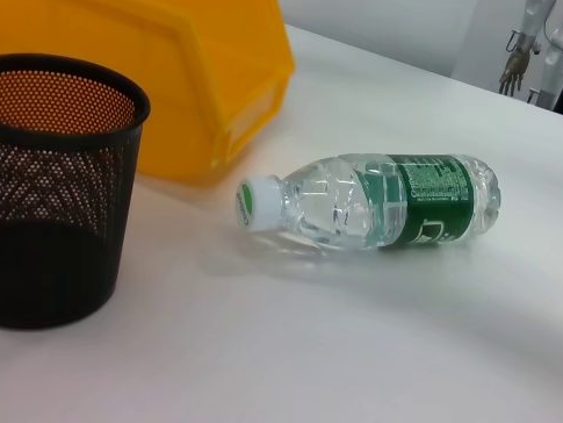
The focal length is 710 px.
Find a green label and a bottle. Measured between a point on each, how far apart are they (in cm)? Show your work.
Green label: at (438, 184), depth ≈ 44.6 cm
Bottle: at (353, 201), depth ≈ 42.1 cm
Offset across the image ≈ 5.5 cm
Depth offset = 44.6 - 42.1 = 2.5 cm
Straight-line distance = √(offset across the image² + depth offset²) = √(5.5² + 2.5²) = 6.0 cm
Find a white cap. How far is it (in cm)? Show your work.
Position in the image: (260, 193)
Edges: (259, 177), (259, 230)
Apparent size = 230 - 177 = 53 px
True size ≈ 3.1 cm
Distance from the camera = focal length · true size / apparent size = 710 · 3.1 / 53 = 41.5 cm
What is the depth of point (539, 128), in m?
0.749
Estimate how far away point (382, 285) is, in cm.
42.9
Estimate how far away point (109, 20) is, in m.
0.417
